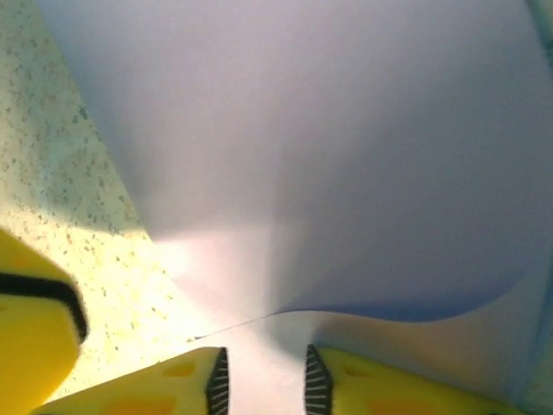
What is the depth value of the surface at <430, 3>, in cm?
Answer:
It's 6.2 centimetres away.
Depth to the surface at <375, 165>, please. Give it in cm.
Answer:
7.4 centimetres, roughly.
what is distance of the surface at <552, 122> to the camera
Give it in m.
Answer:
Somewhere near 0.057 metres.
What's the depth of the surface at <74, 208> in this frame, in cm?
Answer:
Roughly 15.0 centimetres from the viewpoint.
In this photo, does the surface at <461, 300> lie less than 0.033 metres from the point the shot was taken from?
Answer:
No.
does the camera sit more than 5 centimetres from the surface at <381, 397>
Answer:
Yes.
